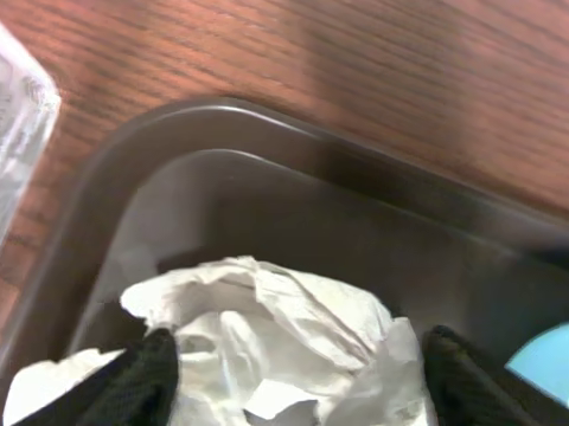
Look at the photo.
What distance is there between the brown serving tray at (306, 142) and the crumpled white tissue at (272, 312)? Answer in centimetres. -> roughly 6.0 centimetres
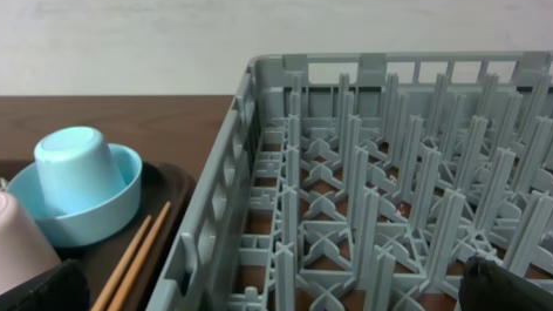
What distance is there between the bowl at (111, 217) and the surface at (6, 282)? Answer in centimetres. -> roughly 10.3 centimetres
